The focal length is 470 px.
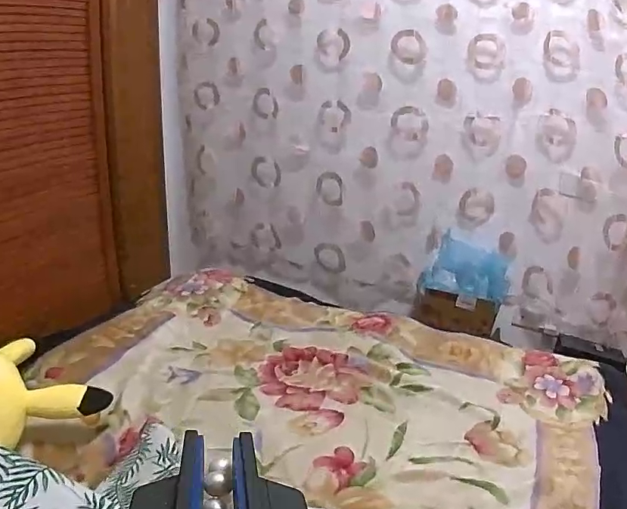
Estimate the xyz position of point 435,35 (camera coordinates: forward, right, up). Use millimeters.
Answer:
(1710, 525, 893)

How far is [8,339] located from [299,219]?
4.587 feet

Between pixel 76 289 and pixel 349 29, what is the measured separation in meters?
1.49

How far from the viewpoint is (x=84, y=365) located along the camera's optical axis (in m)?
0.95

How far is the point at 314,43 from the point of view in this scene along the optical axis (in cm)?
188.4

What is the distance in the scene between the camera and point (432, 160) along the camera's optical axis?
1868 millimetres

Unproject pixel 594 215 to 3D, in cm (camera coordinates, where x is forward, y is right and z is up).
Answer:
(163.7, 114.5, 20.2)

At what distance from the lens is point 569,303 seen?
1739 mm

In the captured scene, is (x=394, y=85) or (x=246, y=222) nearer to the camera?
(x=394, y=85)

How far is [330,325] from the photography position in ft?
4.37

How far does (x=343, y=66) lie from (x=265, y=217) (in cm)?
80.0

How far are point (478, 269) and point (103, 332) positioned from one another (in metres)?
1.43

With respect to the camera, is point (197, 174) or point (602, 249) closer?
point (602, 249)

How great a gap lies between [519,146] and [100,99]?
1.51 meters

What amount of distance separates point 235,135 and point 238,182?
0.23m

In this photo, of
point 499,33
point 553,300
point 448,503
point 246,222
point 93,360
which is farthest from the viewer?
point 246,222

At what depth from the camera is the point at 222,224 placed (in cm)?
230.0

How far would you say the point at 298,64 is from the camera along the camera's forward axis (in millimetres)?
1934

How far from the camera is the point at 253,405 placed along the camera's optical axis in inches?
38.14

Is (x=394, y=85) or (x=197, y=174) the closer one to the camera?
(x=394, y=85)

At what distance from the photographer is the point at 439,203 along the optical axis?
1906 millimetres

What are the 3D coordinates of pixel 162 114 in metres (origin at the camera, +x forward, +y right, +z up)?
(2.221, -0.733, 0.737)

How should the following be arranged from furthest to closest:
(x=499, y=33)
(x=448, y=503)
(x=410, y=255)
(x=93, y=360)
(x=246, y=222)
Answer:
(x=246, y=222), (x=410, y=255), (x=499, y=33), (x=93, y=360), (x=448, y=503)
